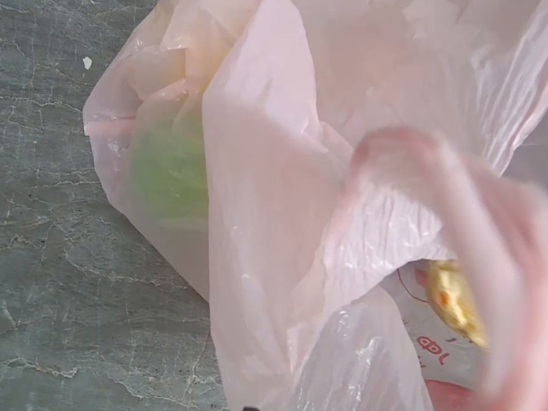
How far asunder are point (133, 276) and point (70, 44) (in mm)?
172

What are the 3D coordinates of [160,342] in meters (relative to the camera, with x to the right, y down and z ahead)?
(-0.071, 0.079, 0.226)

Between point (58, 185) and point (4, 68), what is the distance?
89 mm

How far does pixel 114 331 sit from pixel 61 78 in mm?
172

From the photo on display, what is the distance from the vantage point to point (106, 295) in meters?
0.222

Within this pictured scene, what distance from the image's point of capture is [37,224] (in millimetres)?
220

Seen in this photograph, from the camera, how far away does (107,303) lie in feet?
0.723

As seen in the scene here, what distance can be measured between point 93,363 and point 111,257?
0.198 ft

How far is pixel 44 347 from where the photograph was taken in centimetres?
19.8

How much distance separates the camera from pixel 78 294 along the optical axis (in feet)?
0.707

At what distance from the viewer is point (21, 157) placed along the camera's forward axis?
0.755 ft

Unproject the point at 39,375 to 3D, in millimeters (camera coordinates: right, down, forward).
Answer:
(-129, 87, 192)

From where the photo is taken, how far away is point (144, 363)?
21.7cm

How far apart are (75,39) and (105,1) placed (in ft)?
0.153

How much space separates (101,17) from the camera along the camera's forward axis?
0.295 m

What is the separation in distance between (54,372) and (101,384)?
0.026 m

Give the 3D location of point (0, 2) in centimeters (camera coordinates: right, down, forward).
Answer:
(-20.0, -13.8, 26.3)

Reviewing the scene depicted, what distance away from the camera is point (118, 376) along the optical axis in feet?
0.685
